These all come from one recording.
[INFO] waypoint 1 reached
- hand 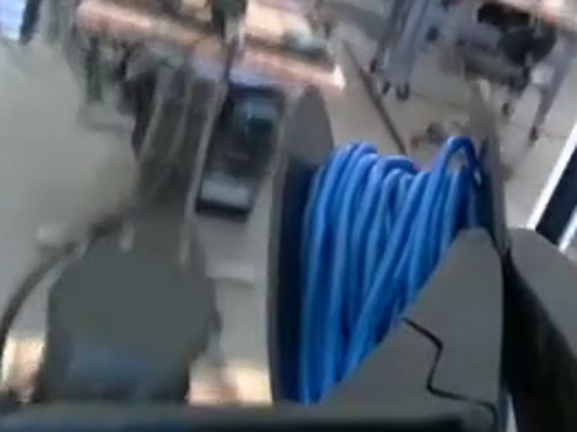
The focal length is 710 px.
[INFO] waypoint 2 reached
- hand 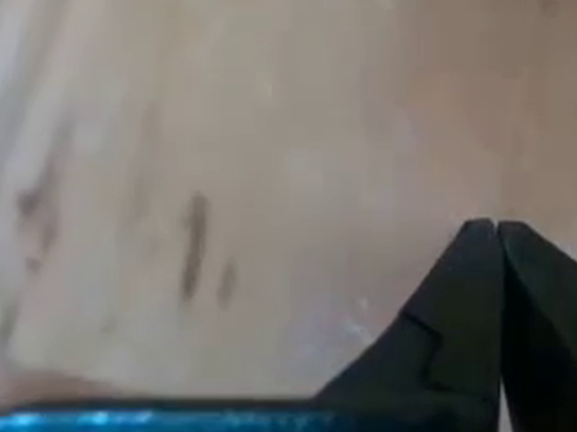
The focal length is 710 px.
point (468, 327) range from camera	6.9 cm
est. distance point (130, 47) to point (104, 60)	0.4 cm
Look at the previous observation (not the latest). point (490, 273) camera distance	8.2 cm
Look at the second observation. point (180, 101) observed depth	11.3 cm
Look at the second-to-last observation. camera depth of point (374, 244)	12.2 cm
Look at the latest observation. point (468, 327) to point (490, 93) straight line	5.8 cm
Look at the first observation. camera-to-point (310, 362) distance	12.7 cm
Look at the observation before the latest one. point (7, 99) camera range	349.9 cm
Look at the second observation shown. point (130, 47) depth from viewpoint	11.3 cm
